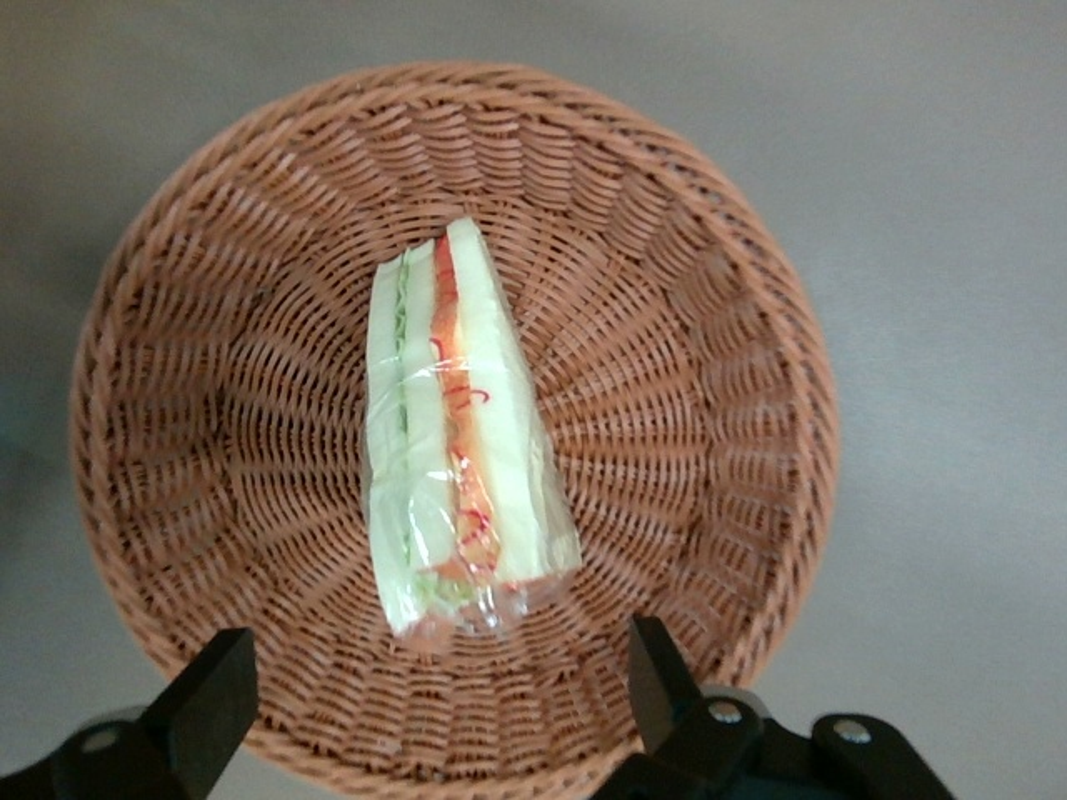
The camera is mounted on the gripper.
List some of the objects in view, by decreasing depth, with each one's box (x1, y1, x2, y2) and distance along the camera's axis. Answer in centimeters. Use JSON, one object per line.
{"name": "brown wicker basket", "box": [72, 63, 837, 798], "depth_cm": 28.1}
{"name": "wrapped sandwich", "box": [365, 218, 580, 642], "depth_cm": 17.8}

